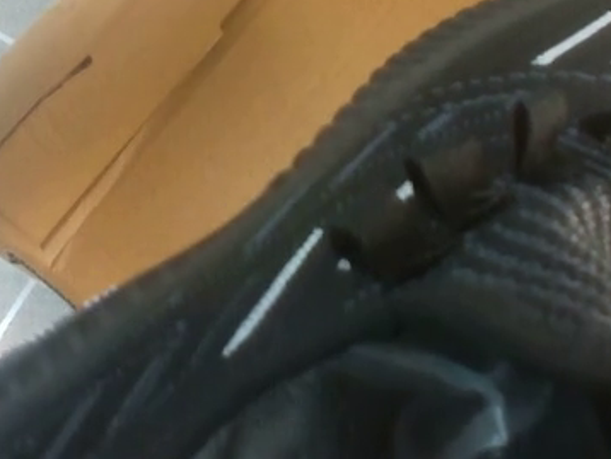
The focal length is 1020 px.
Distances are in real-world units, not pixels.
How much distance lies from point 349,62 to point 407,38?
0.03 m

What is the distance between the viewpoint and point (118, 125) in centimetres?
38.6

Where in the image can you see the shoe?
[477,311]

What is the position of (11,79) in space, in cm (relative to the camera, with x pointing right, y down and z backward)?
(-8.4, -4.3, -28.8)

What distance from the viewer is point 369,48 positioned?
0.42 m

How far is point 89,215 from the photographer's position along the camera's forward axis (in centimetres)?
40.4

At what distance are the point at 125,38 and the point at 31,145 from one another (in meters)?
0.05

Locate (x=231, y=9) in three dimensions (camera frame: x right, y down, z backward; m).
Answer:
(-0.030, -0.090, -0.415)

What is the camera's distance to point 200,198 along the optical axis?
1.333 ft

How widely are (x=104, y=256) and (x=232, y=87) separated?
0.283 ft

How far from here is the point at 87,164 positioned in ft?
1.26

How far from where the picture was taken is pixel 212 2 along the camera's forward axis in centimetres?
39.0

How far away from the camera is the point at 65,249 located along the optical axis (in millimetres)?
401

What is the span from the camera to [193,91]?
0.42 metres

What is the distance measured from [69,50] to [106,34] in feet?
0.06
